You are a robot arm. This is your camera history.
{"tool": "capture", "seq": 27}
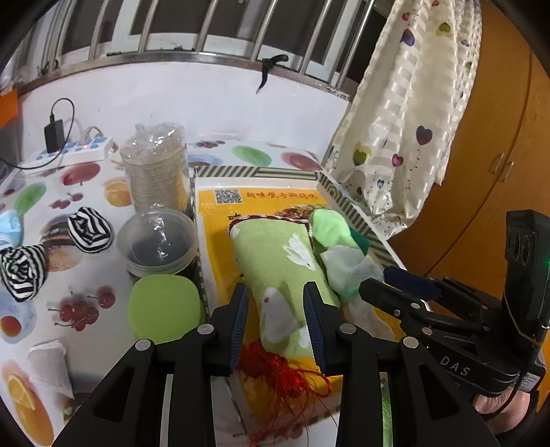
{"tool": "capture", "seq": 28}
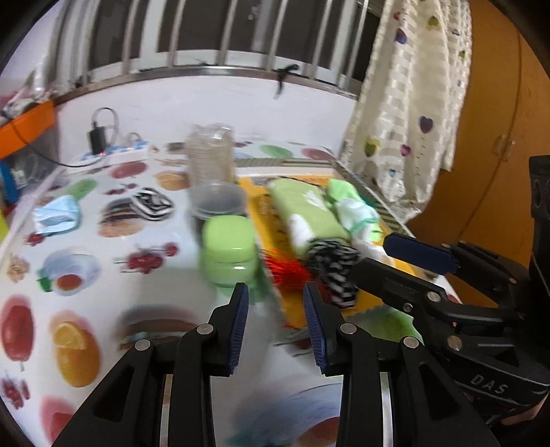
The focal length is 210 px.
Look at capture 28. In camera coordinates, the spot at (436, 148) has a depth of 52.4 cm.
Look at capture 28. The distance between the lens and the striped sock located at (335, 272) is 20.4 cm.
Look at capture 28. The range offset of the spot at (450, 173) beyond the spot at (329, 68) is 10.9 cm.
